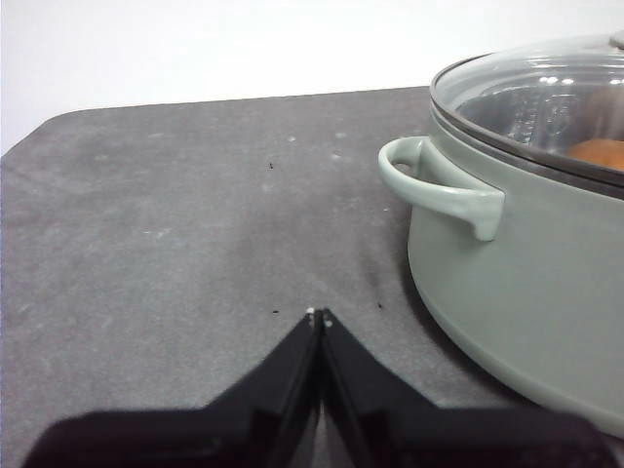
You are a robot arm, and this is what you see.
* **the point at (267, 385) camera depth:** 3 inches
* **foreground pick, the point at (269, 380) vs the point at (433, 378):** the point at (269, 380)
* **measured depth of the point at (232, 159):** 21 inches
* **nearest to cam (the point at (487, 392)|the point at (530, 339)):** the point at (530, 339)
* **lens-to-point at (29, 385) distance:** 10 inches
